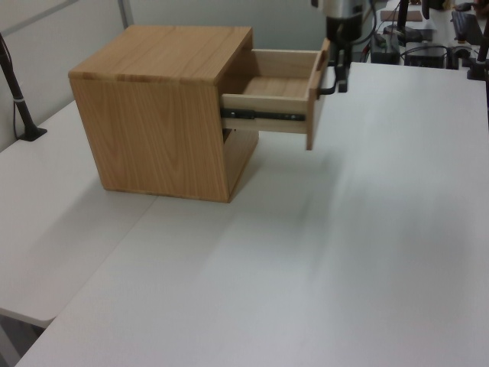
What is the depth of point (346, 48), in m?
0.988
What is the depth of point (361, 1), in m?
0.934
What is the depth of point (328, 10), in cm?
95.1
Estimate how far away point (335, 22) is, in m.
0.962
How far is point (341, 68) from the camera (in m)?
0.996
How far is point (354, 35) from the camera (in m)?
0.975
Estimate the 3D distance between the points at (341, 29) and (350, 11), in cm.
4.2
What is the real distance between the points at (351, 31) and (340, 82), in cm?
12.7
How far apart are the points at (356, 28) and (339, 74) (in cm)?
10.6
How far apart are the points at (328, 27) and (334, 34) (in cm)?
2.0
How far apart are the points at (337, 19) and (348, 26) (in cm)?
3.3
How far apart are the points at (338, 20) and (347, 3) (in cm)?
5.1
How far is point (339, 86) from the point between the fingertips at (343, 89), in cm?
1.4
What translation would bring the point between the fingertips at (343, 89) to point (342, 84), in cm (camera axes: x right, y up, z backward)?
-0.6, 0.6, 2.2
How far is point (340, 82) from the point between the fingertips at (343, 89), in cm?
2.9
